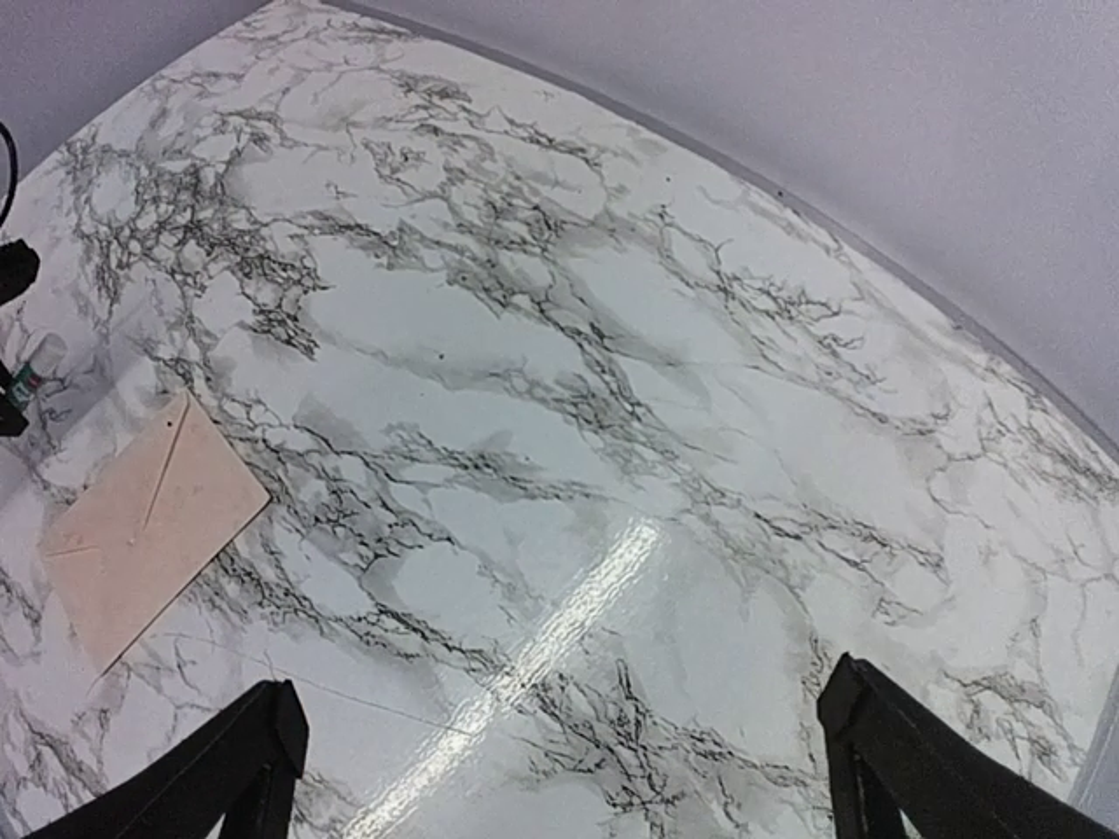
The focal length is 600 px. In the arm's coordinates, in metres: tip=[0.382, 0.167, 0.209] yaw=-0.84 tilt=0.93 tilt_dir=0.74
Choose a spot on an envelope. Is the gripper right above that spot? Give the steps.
Envelope: pixel (177, 493)
Spot straight below the gripper: (550, 711)
Gap right in the image ≈ -0.224 m
Gap up in the image ≈ 0.110 m
Image right, in the arm's axes = (cos(yaw), sin(yaw)) = (cos(-0.84), sin(-0.84)) = (0.667, -0.745)
Image up, in the arm's axes = (-sin(yaw), cos(yaw)) = (0.745, 0.667)
Move = gap right × image right + gap up × image up = -0.224 × (0.667, -0.745) + 0.110 × (0.745, 0.667) = (-0.067, 0.240) m
Target = tip + move = (0.382, 0.167) + (-0.067, 0.240) = (0.315, 0.407) m
Length of the move = √((-0.067)² + 0.240²) = 0.249 m
Lined up (within 0.02 m)? 0.249 ≥ 0.02, so no
